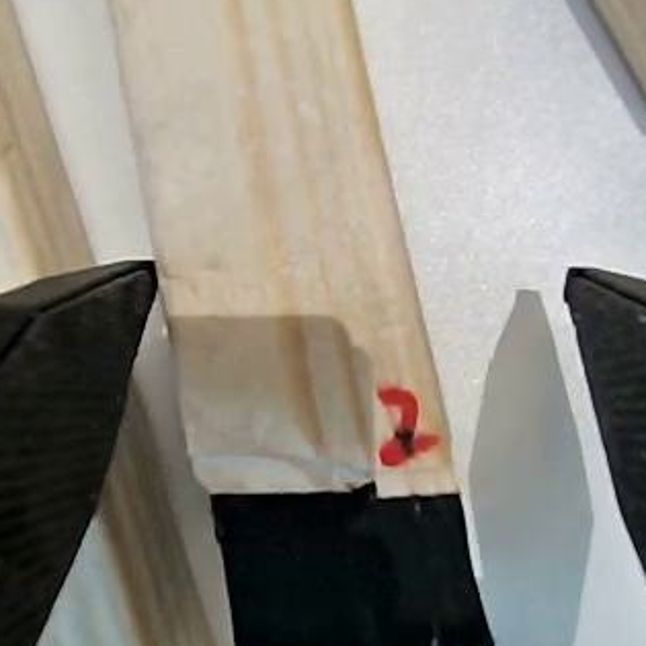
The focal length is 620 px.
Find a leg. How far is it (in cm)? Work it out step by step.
Location: (251, 126)
Endpoints: (153, 233), (390, 183)
Size in the image = √((390 - 153)² + (233 - 183)²) = 242 px
Real size ≈ 3.8 cm
Depth = focal length · real size / size in the image = 620 · 3.8 / 242 = 9.7 cm
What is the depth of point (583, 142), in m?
0.113
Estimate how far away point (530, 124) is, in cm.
11.5
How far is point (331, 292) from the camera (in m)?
0.093
